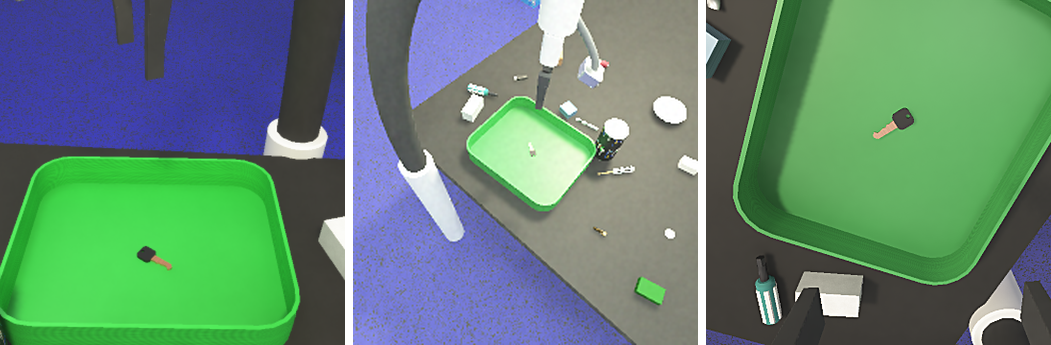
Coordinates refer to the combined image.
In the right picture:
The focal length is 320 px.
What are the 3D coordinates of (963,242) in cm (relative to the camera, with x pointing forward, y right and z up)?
(37.8, 10.4, -8.5)

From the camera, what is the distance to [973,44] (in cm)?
29.0

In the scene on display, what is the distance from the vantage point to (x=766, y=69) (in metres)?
0.275

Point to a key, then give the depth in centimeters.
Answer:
(897, 123), 32.3 centimeters

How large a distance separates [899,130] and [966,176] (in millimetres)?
89

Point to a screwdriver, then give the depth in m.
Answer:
(768, 294), 0.404 m

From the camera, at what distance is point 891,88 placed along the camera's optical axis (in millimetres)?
314

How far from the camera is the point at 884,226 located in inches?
14.84

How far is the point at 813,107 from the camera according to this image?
1.077 ft

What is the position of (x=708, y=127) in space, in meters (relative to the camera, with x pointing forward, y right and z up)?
(0.349, -0.168, 0.045)

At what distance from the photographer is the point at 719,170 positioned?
0.368 m

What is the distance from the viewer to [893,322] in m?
0.441

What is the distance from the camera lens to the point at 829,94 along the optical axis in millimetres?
322

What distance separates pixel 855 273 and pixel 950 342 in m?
0.184

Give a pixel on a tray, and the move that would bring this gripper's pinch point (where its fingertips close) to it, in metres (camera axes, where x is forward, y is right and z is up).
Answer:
(925, 172), offset (0.247, 0.038, 0.042)

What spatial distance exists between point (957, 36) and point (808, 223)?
254 mm
